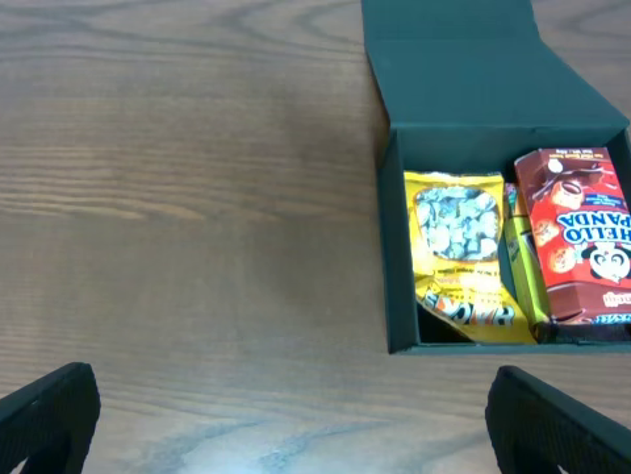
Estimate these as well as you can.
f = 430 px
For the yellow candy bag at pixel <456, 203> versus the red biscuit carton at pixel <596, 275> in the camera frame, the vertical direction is up.
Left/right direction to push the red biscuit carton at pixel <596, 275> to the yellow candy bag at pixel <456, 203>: left.
